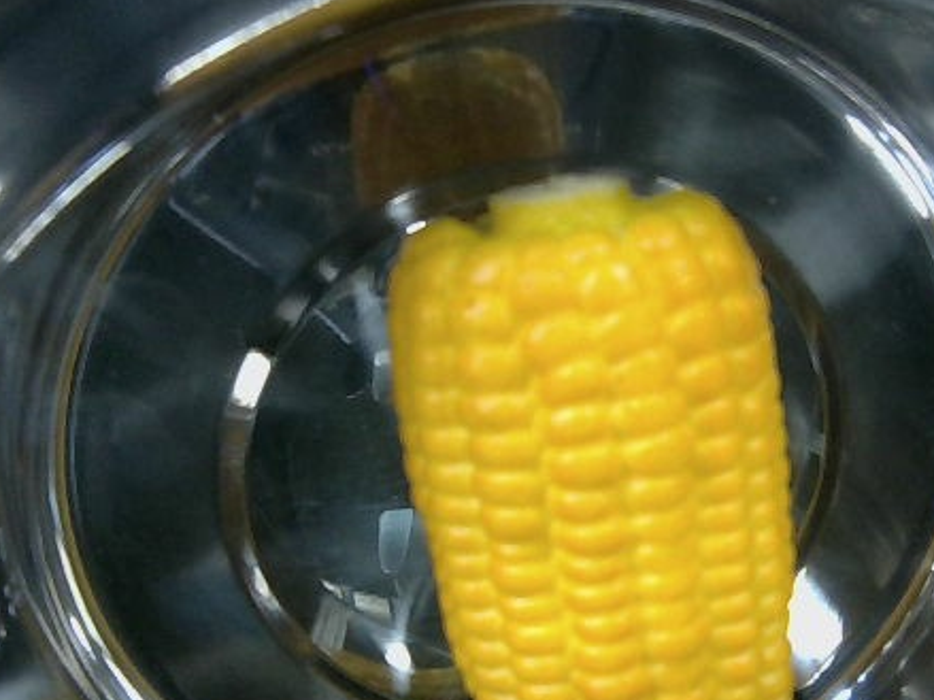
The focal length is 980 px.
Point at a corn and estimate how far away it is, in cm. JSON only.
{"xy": [590, 411], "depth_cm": 10.6}
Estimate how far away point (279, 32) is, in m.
0.12
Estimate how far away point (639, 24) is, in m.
0.15
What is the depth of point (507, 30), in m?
0.14
